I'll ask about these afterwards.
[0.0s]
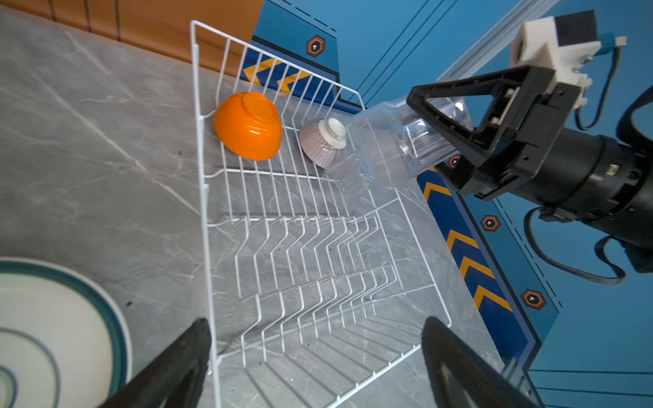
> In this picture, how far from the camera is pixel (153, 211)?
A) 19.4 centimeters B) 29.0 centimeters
B
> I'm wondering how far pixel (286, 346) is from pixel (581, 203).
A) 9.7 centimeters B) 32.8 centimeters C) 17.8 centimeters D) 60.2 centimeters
B
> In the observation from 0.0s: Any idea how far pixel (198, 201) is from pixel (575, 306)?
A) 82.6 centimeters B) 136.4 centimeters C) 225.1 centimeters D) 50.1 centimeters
A
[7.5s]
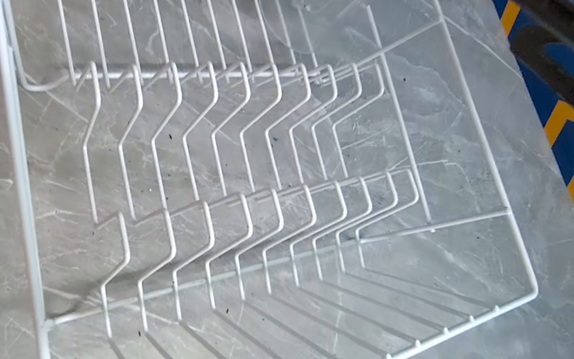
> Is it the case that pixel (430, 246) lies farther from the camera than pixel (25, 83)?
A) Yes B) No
A
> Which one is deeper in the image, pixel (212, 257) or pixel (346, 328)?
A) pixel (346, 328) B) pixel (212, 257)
A
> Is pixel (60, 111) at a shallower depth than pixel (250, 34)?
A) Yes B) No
A
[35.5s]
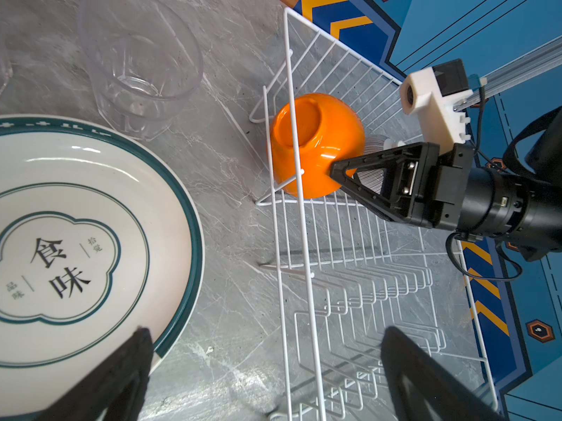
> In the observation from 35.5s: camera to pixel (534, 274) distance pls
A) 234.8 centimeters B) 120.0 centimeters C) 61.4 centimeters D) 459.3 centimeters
C
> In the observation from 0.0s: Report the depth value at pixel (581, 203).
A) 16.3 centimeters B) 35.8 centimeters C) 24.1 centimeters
A
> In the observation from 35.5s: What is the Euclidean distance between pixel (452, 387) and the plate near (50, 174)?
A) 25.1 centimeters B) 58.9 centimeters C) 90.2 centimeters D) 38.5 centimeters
A
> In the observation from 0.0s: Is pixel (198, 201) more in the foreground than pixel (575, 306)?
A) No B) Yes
B
